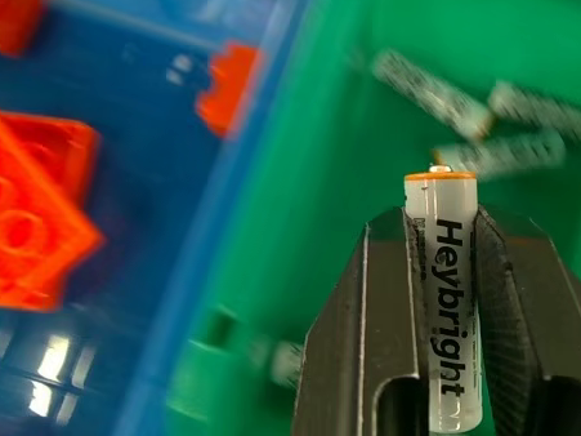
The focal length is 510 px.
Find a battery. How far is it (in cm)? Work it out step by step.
Location: (447, 306)
Edges: (440, 168), (446, 432)
Size in the image = sqrt((446 - 440)^2 + (432 - 168)^2) = 264 px
Real size ≈ 4.8 cm
Depth = focal length * real size / size in the image = 510 * 4.8 / 264 = 9.3 cm
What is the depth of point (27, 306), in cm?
15.5
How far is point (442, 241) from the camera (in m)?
0.090
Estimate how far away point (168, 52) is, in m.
0.186
